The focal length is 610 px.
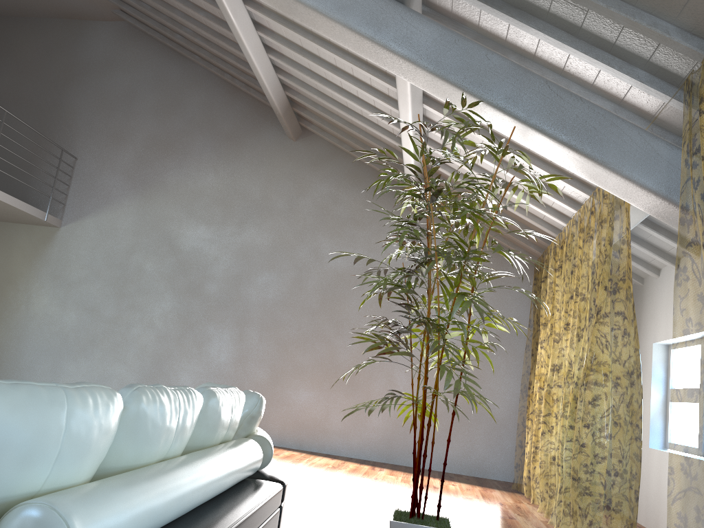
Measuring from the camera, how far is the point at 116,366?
26.7ft

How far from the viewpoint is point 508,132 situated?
371 centimetres

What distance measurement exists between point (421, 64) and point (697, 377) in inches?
303

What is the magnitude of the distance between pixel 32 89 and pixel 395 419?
7245 mm

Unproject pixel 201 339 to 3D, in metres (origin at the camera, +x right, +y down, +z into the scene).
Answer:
(-1.99, 1.01, 8.08)

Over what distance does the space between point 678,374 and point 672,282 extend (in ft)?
15.2

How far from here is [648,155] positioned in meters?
3.35

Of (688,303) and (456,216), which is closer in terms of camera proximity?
(456,216)

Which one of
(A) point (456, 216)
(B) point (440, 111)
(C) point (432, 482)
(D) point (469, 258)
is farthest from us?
(C) point (432, 482)

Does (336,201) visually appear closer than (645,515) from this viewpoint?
No

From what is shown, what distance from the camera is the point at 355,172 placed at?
27.3 feet

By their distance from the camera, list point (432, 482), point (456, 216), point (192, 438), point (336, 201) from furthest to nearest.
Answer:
point (336, 201)
point (432, 482)
point (456, 216)
point (192, 438)

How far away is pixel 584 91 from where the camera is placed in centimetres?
387

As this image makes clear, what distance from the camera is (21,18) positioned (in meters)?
9.51

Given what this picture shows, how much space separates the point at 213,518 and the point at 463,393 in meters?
1.87

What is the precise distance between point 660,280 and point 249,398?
4674mm

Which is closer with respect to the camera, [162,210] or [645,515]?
[645,515]

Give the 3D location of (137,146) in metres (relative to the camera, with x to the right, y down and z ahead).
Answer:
(-3.09, -1.70, 8.80)

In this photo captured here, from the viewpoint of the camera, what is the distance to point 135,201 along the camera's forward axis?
28.3ft

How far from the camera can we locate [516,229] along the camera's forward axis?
7.05 metres

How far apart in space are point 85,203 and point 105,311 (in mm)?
1611

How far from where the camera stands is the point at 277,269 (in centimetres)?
817

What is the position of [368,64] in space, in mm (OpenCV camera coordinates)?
(146, -1800, 5496)
